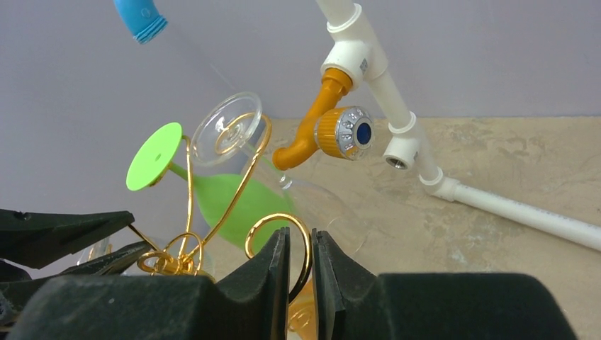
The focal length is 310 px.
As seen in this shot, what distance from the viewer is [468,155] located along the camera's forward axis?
19.13 inches

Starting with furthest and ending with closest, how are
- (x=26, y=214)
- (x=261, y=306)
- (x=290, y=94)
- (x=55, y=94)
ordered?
(x=290, y=94) → (x=55, y=94) → (x=26, y=214) → (x=261, y=306)

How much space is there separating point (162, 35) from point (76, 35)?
0.500ft

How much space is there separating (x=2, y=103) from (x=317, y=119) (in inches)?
20.81

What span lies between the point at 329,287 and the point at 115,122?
2.080 feet

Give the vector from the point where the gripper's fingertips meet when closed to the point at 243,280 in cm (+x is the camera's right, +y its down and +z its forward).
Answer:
(-1.6, -0.4, -5.6)

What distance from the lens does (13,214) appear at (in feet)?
0.648

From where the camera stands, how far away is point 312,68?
1.936ft

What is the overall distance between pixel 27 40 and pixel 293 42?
424 millimetres

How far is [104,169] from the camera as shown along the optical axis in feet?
1.897

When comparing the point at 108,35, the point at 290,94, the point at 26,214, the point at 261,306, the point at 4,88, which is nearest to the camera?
the point at 261,306

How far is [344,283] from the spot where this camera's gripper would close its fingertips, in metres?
0.061

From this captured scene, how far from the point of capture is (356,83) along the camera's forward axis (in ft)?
0.888

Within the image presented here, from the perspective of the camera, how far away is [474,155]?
48.1cm

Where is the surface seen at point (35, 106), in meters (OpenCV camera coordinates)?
(-0.442, -0.109, 0.495)

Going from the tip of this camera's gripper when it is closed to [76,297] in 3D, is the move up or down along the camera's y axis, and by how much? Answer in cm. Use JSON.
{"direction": "up", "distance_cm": 2.3}

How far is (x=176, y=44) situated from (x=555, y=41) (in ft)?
2.156

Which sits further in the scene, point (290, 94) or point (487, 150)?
point (290, 94)

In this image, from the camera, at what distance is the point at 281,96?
0.718m

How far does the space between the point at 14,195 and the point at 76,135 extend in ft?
0.424

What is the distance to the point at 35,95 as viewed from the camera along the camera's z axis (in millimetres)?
493

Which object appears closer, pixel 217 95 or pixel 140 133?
pixel 140 133

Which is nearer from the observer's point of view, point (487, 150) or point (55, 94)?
point (487, 150)

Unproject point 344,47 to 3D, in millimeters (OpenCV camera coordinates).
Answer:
(33, -108, 263)

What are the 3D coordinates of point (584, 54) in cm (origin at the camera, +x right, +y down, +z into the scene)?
(33.0, -14.1, 36.1)

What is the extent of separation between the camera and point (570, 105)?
1.392 ft

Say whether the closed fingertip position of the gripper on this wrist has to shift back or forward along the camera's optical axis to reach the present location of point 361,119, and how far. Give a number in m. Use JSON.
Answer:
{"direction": "forward", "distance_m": 0.066}
